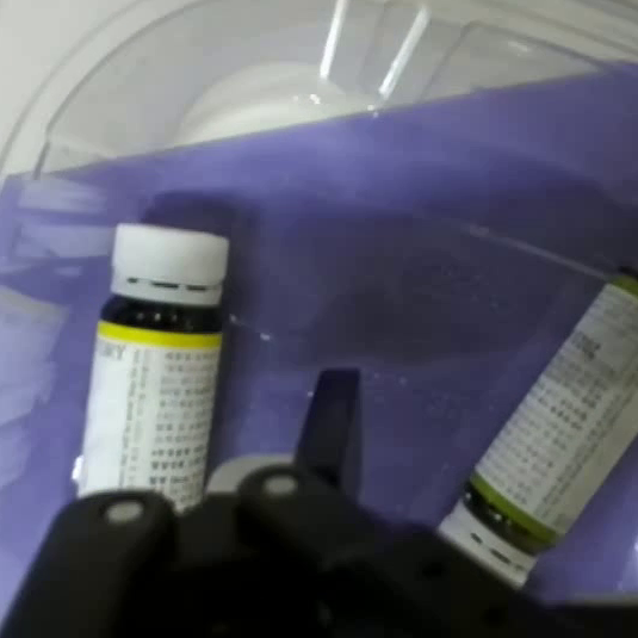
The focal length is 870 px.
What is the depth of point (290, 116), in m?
0.190
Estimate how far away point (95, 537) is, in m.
0.102
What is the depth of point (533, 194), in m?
0.201
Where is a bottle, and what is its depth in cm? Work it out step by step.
Location: (159, 320)
Endpoints: (93, 358), (216, 374)
Size in the image = √((216 − 93)² + (374 − 358)²) = 124 px
True size ≈ 2.3 cm
Depth = focal length × true size ÷ size in the image = 870 × 2.3 ÷ 124 = 16.1 cm
